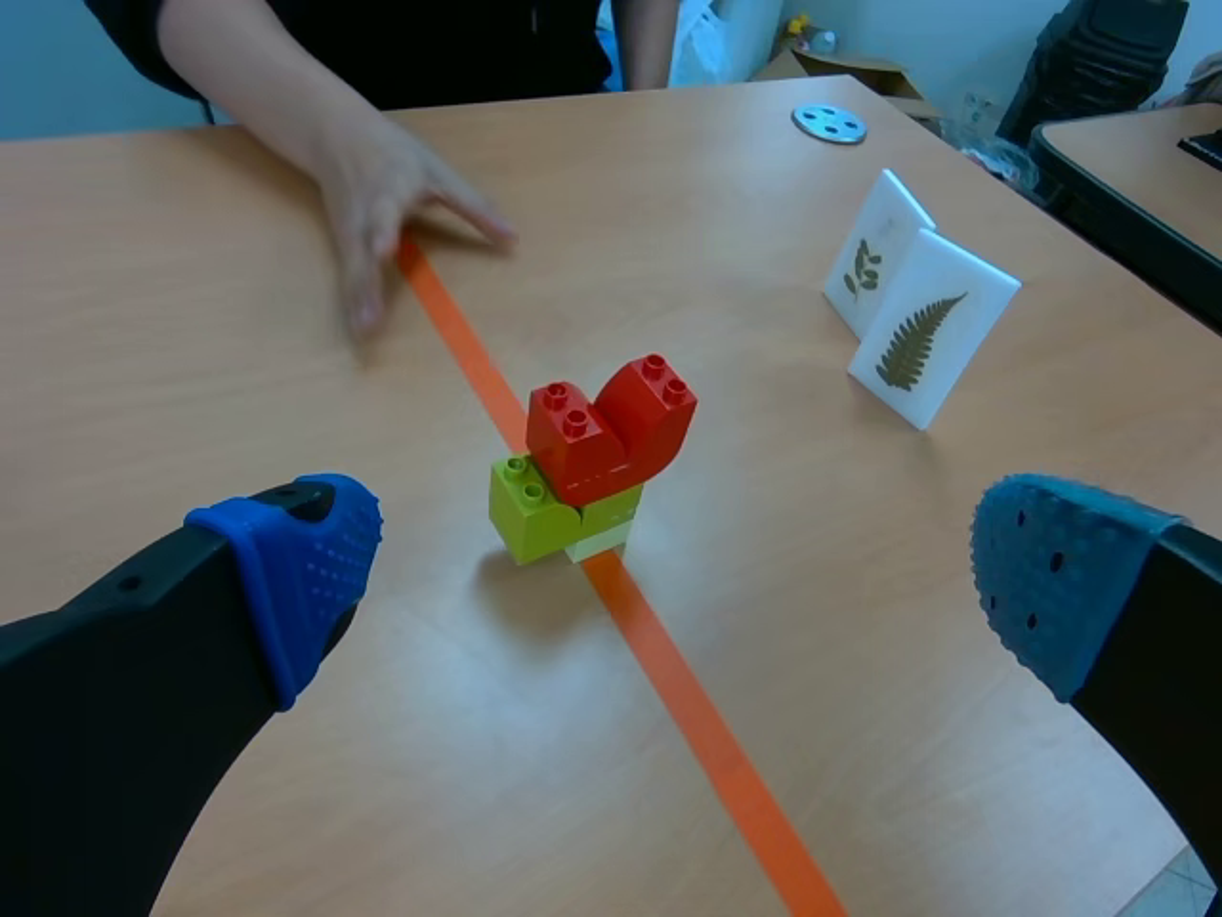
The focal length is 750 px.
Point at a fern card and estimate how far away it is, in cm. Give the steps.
Location: (948, 297)
Endpoints: (879, 396), (972, 254)
Size in the image = √((972 − 879)² + (396 − 254)²) = 170 px
Real size ≈ 10.3 cm
Depth = focal length × real size / size in the image = 750 × 10.3 / 170 = 45.4 cm
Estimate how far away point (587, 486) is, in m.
0.312
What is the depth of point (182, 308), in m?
0.426
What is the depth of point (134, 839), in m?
0.070
